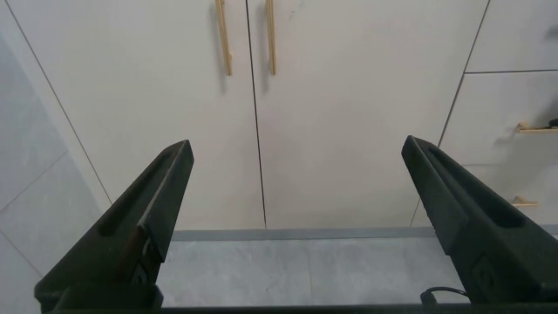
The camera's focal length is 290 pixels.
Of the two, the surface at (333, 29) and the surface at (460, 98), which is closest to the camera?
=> The surface at (333, 29).
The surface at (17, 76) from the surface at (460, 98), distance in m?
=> ~0.797 m.
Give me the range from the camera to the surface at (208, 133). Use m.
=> ~0.575 m.
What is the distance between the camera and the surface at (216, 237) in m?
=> ~0.830 m.
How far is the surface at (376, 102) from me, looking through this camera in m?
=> ~0.538 m.
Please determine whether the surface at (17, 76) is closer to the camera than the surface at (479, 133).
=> Yes.
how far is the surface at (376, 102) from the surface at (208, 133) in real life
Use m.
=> ~0.330 m.
